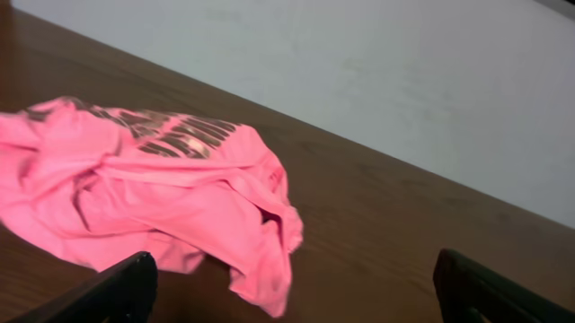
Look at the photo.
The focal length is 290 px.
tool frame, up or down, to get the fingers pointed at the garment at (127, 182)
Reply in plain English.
In gripper coordinates, pointing straight at the garment at (127, 182) requires the gripper to move down.
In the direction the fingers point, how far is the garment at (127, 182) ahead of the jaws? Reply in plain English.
The fingertips would come level with the garment at (127, 182) after a forward move of 6.7 in.
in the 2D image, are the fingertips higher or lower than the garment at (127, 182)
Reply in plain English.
The fingertips are lower in the 2D image.
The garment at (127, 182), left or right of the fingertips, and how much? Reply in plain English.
Taken left-right from the claw, the garment at (127, 182) is located 6.1 in to the left.
